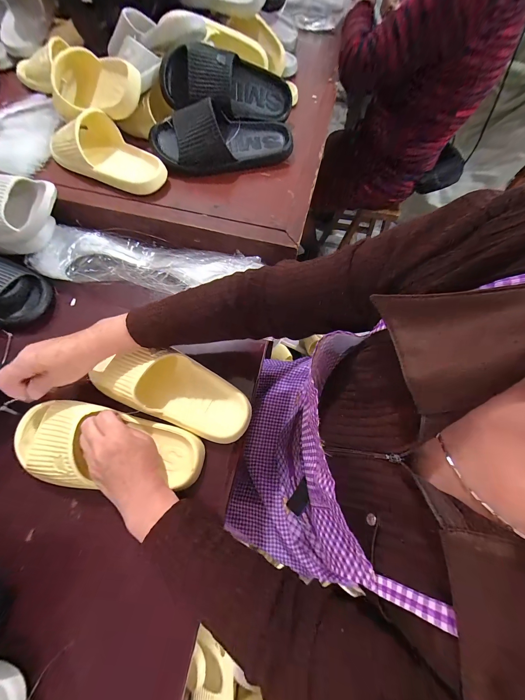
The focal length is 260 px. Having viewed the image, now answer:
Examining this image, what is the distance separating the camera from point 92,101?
511mm

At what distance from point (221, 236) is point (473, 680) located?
526mm

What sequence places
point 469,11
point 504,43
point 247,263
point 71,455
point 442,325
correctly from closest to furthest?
point 442,325
point 71,455
point 247,263
point 469,11
point 504,43

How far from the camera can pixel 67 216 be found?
49.8 cm

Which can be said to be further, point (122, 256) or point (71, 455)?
point (122, 256)

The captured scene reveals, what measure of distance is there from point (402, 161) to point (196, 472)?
1140mm

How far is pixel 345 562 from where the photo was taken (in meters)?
0.224

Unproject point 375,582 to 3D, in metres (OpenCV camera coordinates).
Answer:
(0.083, 0.172, 0.190)

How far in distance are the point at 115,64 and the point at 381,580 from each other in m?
0.783

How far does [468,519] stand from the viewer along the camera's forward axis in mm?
146

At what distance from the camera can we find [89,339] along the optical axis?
31.9 centimetres

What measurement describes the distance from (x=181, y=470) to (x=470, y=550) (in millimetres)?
302

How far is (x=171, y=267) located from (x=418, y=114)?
0.902m

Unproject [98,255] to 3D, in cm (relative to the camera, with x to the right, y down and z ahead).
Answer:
(-30.7, -17.7, 48.3)

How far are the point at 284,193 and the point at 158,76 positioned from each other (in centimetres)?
30.8

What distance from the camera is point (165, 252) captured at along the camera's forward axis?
487 mm

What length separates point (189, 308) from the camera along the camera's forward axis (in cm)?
33.7

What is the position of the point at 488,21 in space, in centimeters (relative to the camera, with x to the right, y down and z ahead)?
(52.2, -75.8, 59.5)

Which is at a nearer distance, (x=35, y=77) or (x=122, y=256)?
(x=122, y=256)

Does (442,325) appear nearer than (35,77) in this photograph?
Yes

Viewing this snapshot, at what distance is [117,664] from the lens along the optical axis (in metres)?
0.344

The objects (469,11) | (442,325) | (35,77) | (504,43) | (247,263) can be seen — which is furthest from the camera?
(504,43)

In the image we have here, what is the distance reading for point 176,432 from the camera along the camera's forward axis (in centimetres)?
36.6
